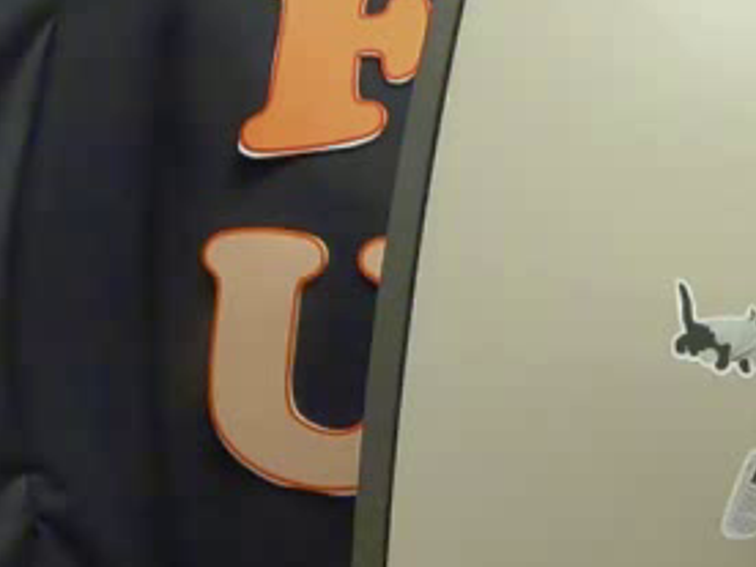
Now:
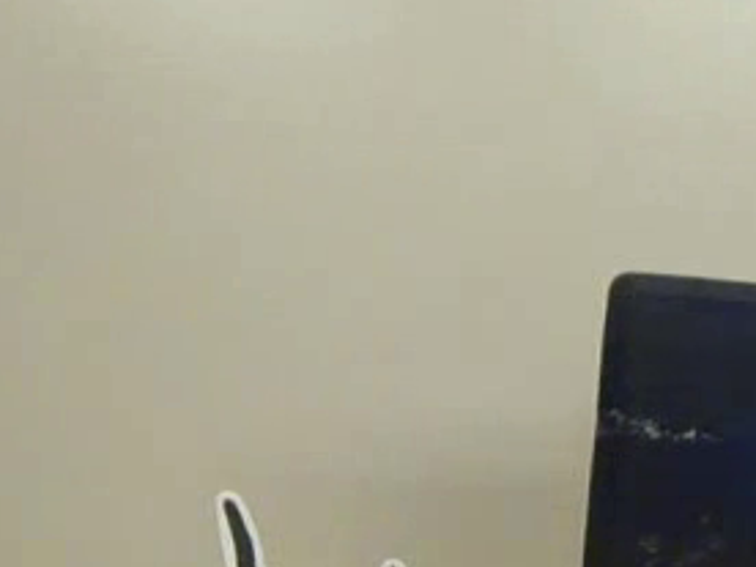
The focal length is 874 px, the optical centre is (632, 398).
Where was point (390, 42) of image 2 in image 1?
[745, 107]
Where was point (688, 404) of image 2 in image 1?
out of view
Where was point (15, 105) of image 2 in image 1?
[549, 106]
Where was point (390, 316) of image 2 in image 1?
[753, 213]
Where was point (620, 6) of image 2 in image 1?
out of view
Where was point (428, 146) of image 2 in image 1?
out of view
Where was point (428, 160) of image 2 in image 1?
out of view
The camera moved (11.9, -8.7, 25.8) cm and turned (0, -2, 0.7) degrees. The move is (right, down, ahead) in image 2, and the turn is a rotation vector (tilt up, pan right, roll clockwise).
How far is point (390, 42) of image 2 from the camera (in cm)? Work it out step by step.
In image 1: (745, 107)
Lens distortion: too large to triangulate
Depth by eye ~ 15.9 cm
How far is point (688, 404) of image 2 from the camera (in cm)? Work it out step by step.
In image 1: out of view, so can't triangulate
Depth by eye ~ 12.2 cm
